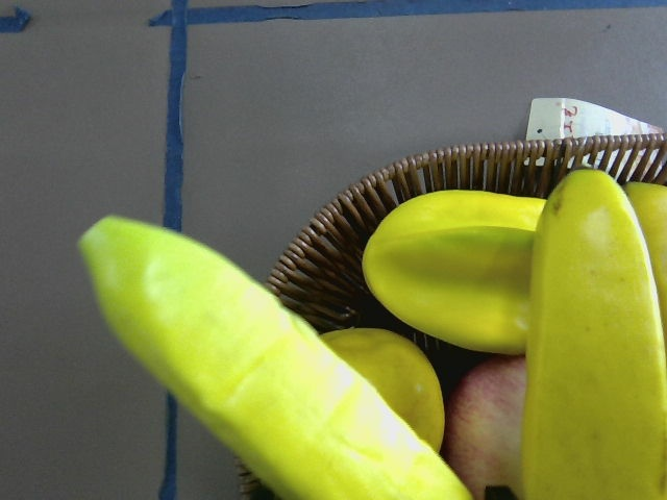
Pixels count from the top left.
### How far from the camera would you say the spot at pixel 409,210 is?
The depth is 18.3 centimeters.

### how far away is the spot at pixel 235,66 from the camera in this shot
It's about 27.3 centimeters away.

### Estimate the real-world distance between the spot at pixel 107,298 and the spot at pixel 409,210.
Around 10.8 centimeters.

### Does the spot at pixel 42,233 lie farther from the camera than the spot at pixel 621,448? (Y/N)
Y

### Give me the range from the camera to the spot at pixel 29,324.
25.5 centimeters from the camera.

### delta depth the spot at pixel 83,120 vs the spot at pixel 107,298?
Roughly 14.6 centimeters farther from the camera.

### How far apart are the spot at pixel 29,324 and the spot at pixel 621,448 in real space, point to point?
Roughly 27.0 centimeters in a straight line.

